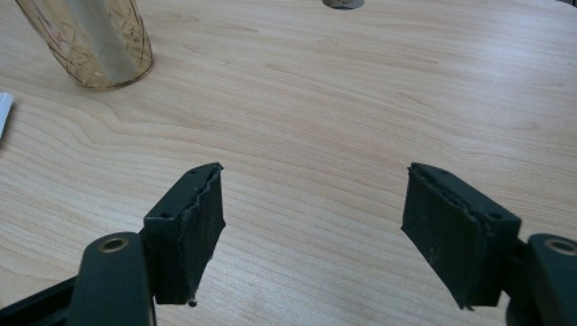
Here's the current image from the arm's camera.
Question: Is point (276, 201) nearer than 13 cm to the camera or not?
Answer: No.

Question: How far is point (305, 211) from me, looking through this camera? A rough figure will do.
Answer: I'd estimate 17 cm.

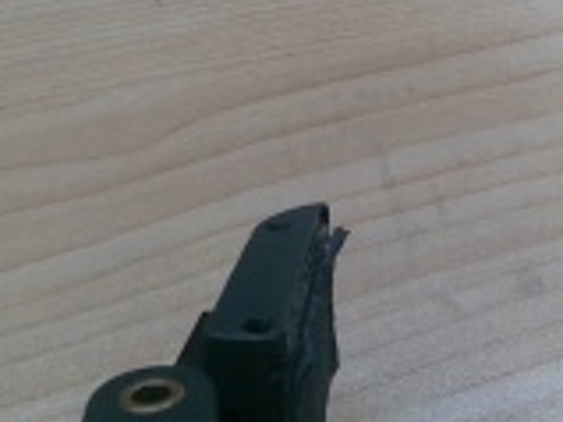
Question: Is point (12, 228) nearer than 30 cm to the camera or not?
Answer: Yes.

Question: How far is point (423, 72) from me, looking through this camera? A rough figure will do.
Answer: I'd estimate 17 cm.

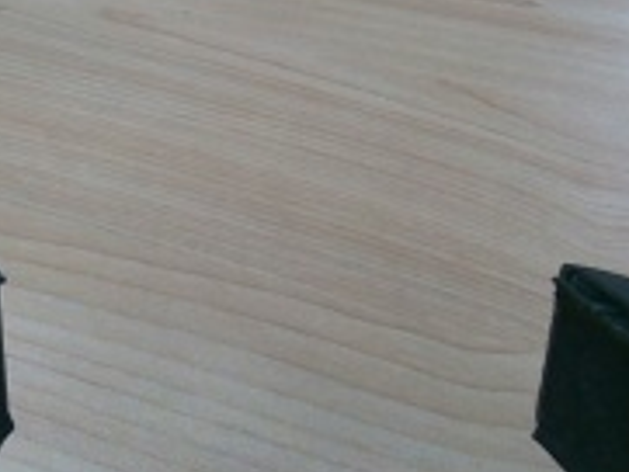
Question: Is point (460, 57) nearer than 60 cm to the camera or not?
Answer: Yes.

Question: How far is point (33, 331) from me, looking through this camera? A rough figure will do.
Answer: I'd estimate 17 cm.

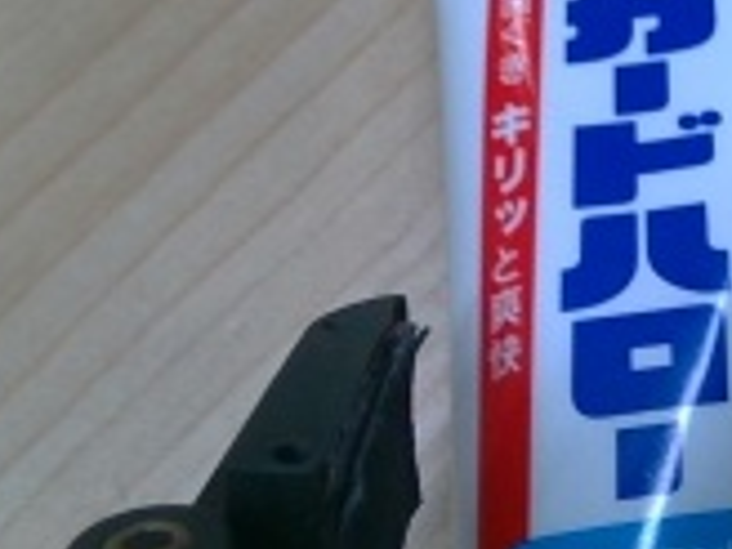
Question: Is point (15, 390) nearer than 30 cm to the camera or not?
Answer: Yes.

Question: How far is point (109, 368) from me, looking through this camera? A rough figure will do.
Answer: I'd estimate 15 cm.

